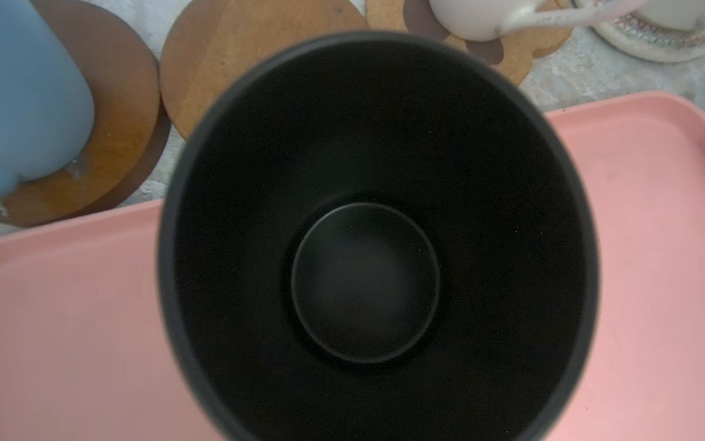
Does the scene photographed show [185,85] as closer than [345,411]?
No

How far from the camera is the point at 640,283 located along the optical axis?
0.484 feet

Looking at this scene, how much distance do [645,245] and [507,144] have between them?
144 millimetres

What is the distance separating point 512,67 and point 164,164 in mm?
190

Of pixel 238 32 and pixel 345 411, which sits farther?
pixel 238 32

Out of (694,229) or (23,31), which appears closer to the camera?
(23,31)

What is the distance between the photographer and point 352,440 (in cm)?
7.0

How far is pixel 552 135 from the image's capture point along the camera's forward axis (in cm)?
6.3

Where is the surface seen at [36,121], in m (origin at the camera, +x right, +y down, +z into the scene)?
(-0.120, -0.035, 0.132)

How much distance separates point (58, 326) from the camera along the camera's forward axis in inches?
5.73

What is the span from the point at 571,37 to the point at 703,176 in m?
0.103

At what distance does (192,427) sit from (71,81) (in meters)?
0.148

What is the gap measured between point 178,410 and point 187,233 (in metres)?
0.113

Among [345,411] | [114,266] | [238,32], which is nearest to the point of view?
[345,411]

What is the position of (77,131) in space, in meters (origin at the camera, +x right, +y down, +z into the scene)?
(-0.120, -0.036, 0.151)

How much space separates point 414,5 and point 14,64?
0.572 feet

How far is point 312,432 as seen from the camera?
0.067 metres

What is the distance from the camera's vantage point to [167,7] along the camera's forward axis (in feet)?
0.619

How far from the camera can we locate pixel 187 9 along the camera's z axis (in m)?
0.175

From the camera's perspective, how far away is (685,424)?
132mm

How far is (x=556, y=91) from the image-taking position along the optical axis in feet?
0.581

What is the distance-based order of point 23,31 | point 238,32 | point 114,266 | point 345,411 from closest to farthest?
point 345,411
point 23,31
point 114,266
point 238,32

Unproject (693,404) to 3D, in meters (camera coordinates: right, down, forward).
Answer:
(0.164, 0.082, 0.134)
